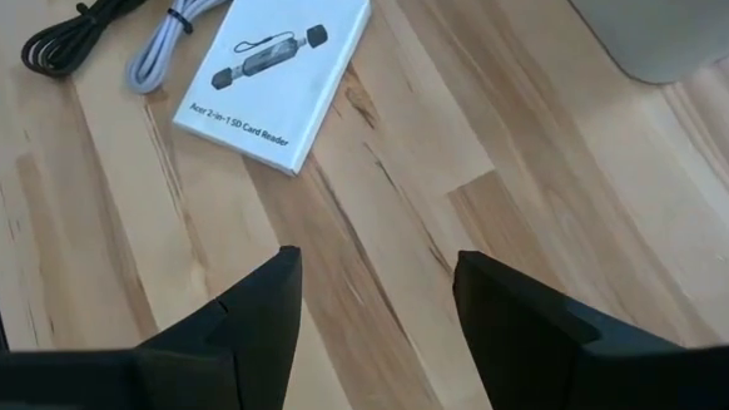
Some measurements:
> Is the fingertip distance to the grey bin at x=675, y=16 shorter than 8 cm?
nope
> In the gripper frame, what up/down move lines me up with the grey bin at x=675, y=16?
up 6.6 cm
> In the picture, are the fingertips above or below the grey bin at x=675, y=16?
below
